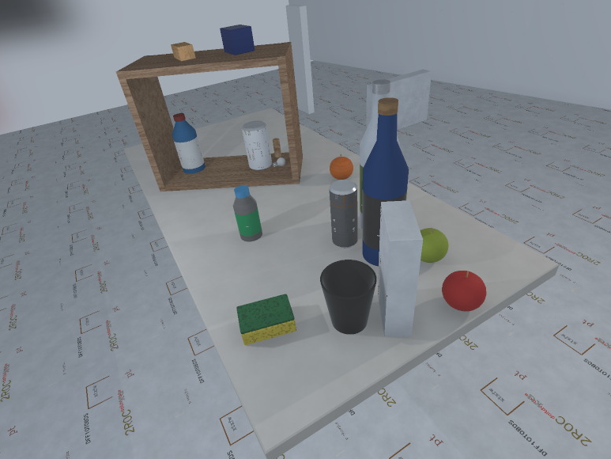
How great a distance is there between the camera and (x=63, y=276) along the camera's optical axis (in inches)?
75.07

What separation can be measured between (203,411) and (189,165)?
827 millimetres

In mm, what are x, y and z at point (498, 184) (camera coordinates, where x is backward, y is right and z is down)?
(-2235, 1157, -268)

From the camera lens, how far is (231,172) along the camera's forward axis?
3.422ft

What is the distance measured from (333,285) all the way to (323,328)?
71 mm

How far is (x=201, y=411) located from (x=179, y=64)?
1082 millimetres

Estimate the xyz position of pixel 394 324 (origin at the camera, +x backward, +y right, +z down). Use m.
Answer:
(-0.560, 0.133, 0.144)

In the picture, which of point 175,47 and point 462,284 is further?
point 175,47

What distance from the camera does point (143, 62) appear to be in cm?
90.7

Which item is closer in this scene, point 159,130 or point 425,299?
point 425,299

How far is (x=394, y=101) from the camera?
0.552 m

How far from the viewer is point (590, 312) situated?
4.735ft

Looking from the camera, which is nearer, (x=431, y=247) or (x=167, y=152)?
(x=431, y=247)

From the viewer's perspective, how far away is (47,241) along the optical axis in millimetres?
2180

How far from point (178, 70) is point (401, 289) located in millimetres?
687

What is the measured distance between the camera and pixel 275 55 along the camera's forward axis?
0.821 meters

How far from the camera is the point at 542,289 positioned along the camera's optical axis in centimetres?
155.8
